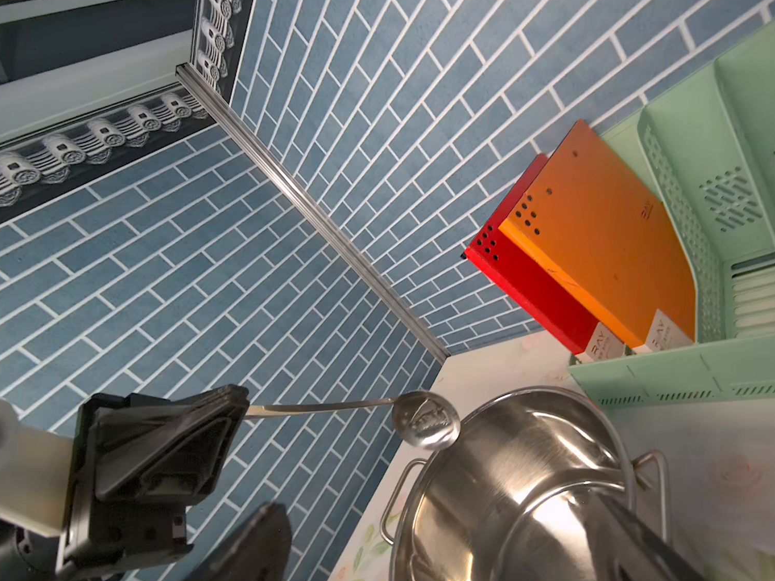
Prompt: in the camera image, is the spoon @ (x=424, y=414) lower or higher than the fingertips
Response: higher

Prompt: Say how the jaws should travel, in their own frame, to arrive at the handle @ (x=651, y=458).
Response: right: 16.7cm; down: 11.9cm; forward: 12.8cm

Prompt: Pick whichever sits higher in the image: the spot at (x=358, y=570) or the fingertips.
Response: the fingertips

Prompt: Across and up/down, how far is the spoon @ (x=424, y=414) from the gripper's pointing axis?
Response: left: 0.5cm; down: 15.0cm

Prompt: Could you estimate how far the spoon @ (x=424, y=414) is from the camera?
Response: 34.6cm

